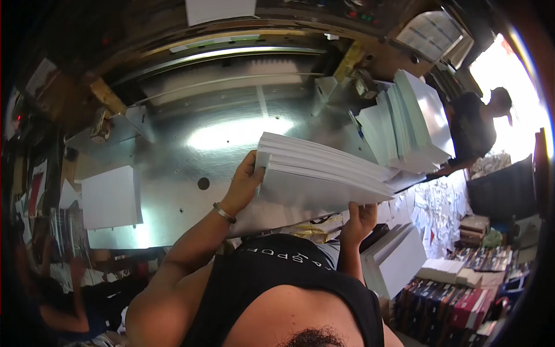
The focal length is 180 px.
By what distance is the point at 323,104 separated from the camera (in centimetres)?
67.9

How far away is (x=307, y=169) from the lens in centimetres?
27.0

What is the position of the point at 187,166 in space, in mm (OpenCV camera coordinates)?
(-284, -23, 550)

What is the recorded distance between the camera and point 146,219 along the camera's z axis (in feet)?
1.569

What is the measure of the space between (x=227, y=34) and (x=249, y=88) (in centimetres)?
27.3

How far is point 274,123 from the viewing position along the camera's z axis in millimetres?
620

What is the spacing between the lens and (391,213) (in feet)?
4.481

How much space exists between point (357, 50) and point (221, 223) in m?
0.659

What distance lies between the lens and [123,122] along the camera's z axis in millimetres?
433

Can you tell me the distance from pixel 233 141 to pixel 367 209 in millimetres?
458

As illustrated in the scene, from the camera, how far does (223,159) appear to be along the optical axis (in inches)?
22.67

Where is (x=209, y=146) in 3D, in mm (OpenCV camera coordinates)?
(-211, -91, 574)

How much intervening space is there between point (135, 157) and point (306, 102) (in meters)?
0.734

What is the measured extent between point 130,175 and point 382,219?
1755mm

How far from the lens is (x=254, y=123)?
2.007 feet

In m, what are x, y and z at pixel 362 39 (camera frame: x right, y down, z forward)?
(0.275, -0.410, 0.378)

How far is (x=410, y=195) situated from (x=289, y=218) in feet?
5.223

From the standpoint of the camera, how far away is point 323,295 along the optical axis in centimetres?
19.1
